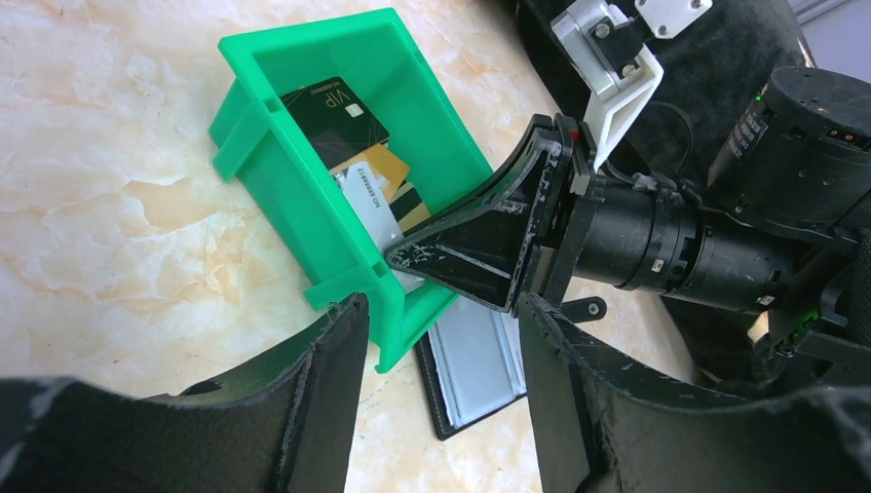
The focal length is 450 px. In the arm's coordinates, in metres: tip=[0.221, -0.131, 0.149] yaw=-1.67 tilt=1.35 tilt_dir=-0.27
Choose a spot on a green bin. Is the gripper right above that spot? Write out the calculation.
Green bin: pixel (357, 46)
Where the gripper would land: (289, 359)
Error right in the image: about -0.009 m (measured parallel to the ground, though from here the point appears right of the landing spot)
Error up in the image: about 0.179 m
Image right, in the arm's axes = (cos(yaw), sin(yaw)) = (cos(-1.67), sin(-1.67)) = (-0.099, -0.995)
Image up, in the arm's axes = (-sin(yaw), cos(yaw)) = (0.995, -0.099)
Move = error right * image right + error up * image up = -0.009 * (-0.099, -0.995) + 0.179 * (0.995, -0.099) = (0.179, -0.009) m
Target = tip + move = (0.221, -0.131) + (0.179, -0.009) = (0.400, -0.140) m
Distance to move = sqrt(0.179^2 + (-0.009)^2) = 0.179 m
Lined up (within 0.02 m)? 0.179 >= 0.02, so no
